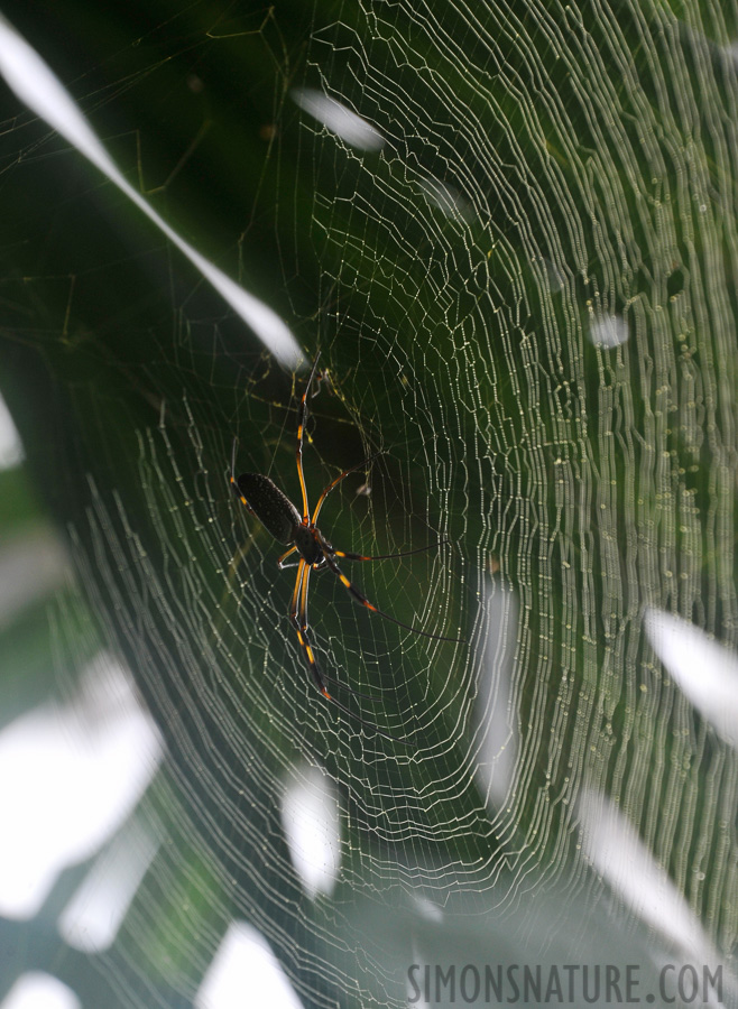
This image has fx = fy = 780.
Question: what's the real distance the spider at (311, 548) to the surface at (496, 230)
Report lengths in centimetres. No need to be exact. Write numbers in words.
Answer: Ten centimetres.

Question: Need to know if the surface at (707, 769) is further from the camera than the spider at (311, 548).
Answer: No.

Question: Where along the depth axis is the surface at (560, 148), counting from the camera? Report lengths in centimetres. No need to be exact. Write numbers in words.
Answer: Fourteen centimetres.

Question: how far away is the surface at (496, 230) from the camera in this shot
Report lengths in centimetres. No need to be exact. Write numbers in words.
Answer: Sixteen centimetres.

Question: what's the real distance the surface at (560, 148) to the surface at (92, 861)
Report lengths in centimetres. No need to be exact. Write numbers in words.
Answer: Twenty-three centimetres.

Question: I'm checking: the surface at (92, 861) further than 40 centimetres from the camera?
Answer: No.

